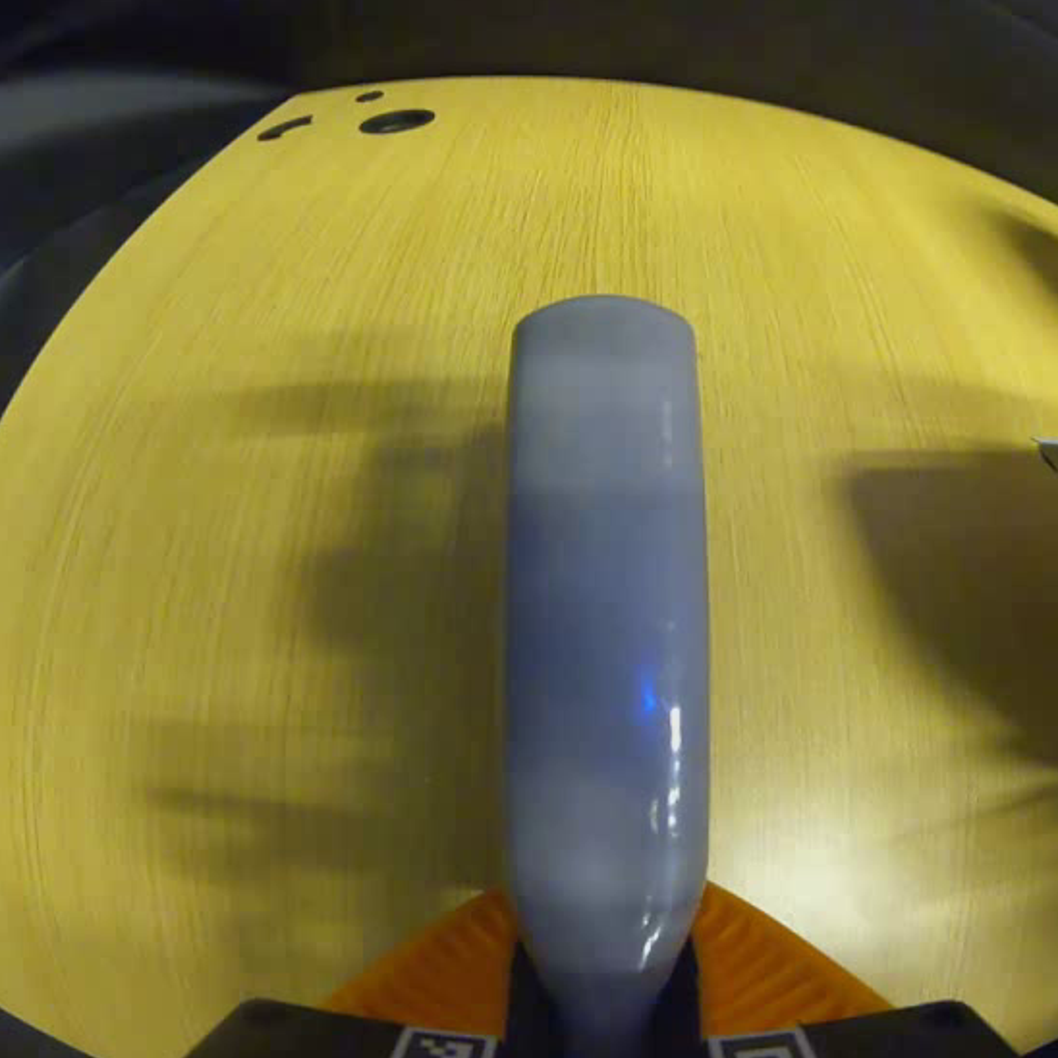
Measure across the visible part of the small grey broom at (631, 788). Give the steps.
Physical size: about 3.6 cm
Edge pixels: (504, 788), (709, 788)
Size in pixels = 709 - 504 = 205 px
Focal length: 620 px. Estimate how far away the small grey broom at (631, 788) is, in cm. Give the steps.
Distance = focal length * physical size / size in pixels = 620 * 3.6 / 205 = 10.9 cm
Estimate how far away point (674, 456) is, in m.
0.115
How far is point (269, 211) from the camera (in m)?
0.208
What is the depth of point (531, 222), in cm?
21.2
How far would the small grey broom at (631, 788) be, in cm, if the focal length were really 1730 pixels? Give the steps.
Distance = focal length * physical size / size in pixels = 1730 * 3.6 / 205 = 30.4 cm
